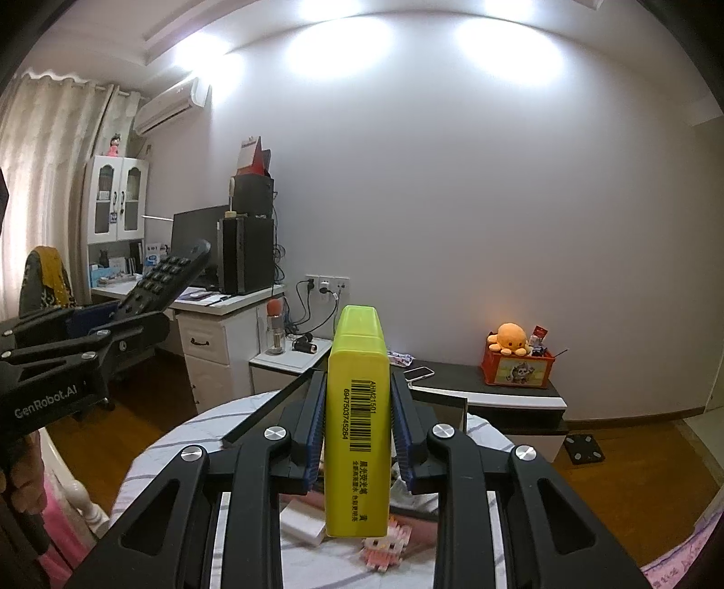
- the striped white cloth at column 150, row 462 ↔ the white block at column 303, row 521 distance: 23.2 centimeters
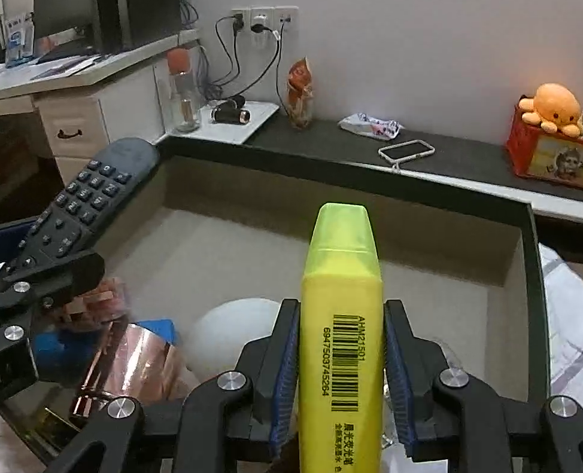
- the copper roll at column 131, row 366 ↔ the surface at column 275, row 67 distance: 117.1 centimeters
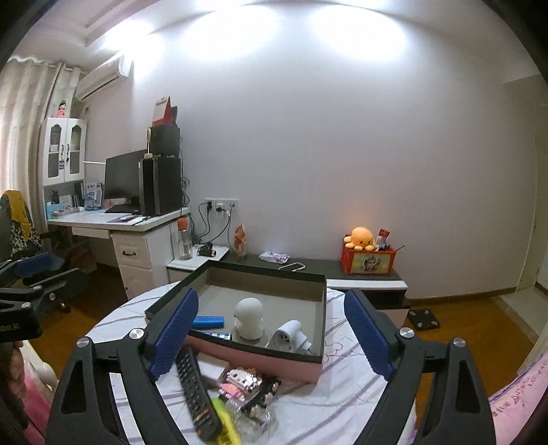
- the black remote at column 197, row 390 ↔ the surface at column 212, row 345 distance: 7.2 centimeters
